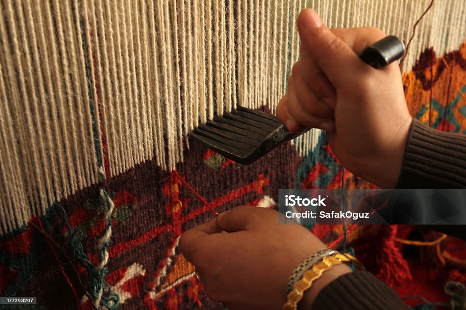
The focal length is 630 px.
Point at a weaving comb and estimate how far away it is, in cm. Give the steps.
Pixel: (266, 127)
Opposite edges: (212, 149), (402, 45)
Apparent size = √((402 - 212)² + (149 - 45)²) = 217 px
True size ≈ 19.6 cm
Depth = focal length · true size / apparent size = 630 · 19.6 / 217 = 56.9 cm
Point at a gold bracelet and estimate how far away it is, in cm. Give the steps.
Pixel: (314, 276)
Opposite edges: (283, 308), (349, 254)
Apparent size = √((349 - 283)² + (308 - 254)²) = 85 px
True size ≈ 6.6 cm
Depth = focal length · true size / apparent size = 630 · 6.6 / 85 = 48.9 cm
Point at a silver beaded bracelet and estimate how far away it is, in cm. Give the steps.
Pixel: (307, 266)
Opposite edges: (285, 292), (329, 248)
Apparent size = √((329 - 285)² + (292 - 248)²) = 62 px
True size ≈ 4.8 cm
Depth = focal length · true size / apparent size = 630 · 4.8 / 62 = 48.8 cm
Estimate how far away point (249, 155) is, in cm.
55.1
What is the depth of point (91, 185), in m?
0.57
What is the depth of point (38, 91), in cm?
50.8
